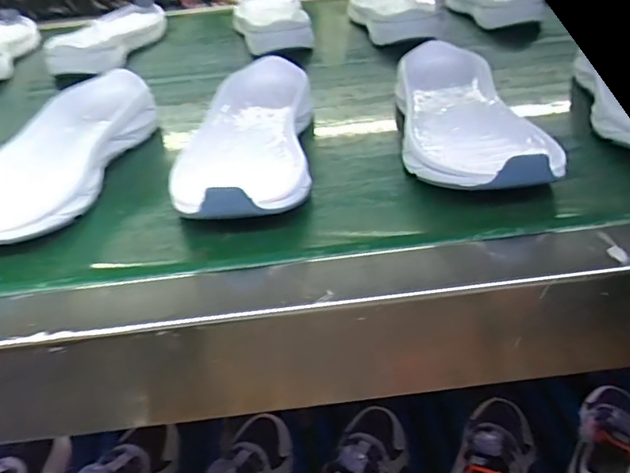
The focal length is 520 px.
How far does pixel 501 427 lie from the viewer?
0.57 meters

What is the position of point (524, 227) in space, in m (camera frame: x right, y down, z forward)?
(0.115, -0.005, 0.287)

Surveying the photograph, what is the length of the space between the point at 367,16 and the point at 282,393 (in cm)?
47.0

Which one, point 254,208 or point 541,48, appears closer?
point 254,208

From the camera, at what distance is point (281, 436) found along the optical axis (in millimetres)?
615

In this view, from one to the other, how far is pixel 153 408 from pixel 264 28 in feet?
1.62

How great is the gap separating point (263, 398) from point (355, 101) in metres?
0.42

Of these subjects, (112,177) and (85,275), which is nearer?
(85,275)

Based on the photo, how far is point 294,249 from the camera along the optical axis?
29.9cm

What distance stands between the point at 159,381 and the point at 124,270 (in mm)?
449

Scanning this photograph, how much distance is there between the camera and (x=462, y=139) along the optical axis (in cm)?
34.6

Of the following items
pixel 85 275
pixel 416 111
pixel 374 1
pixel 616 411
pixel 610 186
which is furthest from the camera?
pixel 374 1

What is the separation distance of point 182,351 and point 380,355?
0.885 ft

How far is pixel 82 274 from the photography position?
0.974ft

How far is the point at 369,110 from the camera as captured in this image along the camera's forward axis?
435 millimetres

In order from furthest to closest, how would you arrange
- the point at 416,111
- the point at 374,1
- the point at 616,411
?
the point at 374,1 → the point at 616,411 → the point at 416,111

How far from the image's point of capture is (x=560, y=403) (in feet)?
1.93

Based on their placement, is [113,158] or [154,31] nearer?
[113,158]

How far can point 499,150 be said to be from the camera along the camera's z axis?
328 millimetres

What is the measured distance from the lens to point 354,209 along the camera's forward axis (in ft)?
1.07

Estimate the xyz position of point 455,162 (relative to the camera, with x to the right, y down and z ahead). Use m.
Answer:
(0.088, -0.046, 0.325)

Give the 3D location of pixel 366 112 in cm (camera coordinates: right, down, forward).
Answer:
(4.3, -10.3, 43.3)

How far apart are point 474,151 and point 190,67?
0.35 meters
